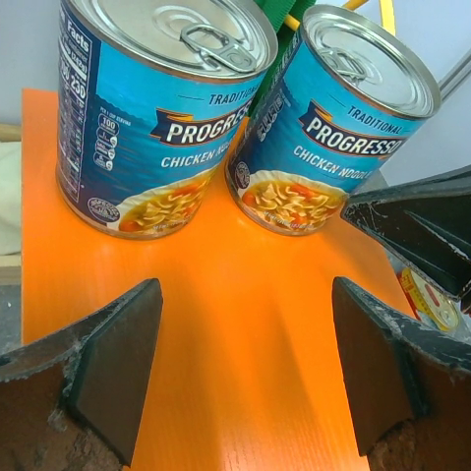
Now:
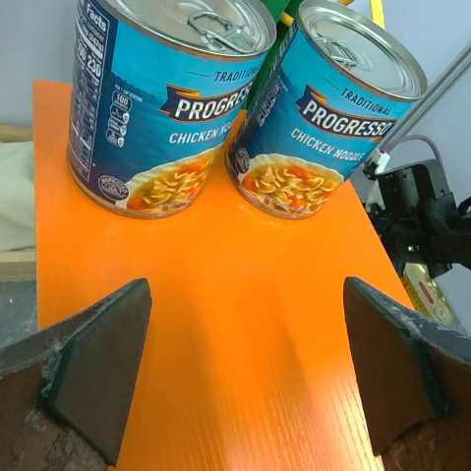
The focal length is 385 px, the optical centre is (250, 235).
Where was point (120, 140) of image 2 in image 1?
[109, 163]
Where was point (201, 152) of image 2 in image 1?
[196, 174]
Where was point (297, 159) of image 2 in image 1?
[300, 177]
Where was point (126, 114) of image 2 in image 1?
[114, 138]
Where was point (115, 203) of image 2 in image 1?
[106, 224]
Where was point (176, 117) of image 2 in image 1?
[168, 141]
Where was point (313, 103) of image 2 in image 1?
[317, 121]
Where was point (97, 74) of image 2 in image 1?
[82, 95]
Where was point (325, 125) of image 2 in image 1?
[330, 143]
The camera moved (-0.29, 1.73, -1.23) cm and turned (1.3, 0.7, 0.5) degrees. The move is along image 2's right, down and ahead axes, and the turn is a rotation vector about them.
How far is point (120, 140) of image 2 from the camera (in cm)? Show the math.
Match in image 1: (109, 163)
Lens distortion: small
Without the rotation = (109, 163) rotated by (-1.3, -0.7, -0.5) degrees = (104, 173)
Shift in y = 173 - 140 = 33 px
Pixels from centre = 173 - 235 = -62 px
Depth = (focal length * move down - pixels from centre * move ahead) / shift = (385 * 1.73 - (-62) * (-1.23)) / 33 = (666.05 - 76.26) / 33 = 589.79 / 33 = 17.9 cm
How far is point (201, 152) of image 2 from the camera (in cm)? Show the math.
Match in image 1: (196, 174)
Lens distortion: small
Without the rotation = (196, 174) rotated by (-1.3, -0.7, -0.5) degrees = (191, 183)
Shift in y = 183 - 152 = 31 px
Pixels from centre = 183 - 235 = -52 px
Depth = (focal length * move down - pixels from centre * move ahead) / shift = (385 * 1.73 - (-52) * (-1.23)) / 31 = (666.05 - 63.96) / 31 = 602.09 / 31 = 19.4 cm
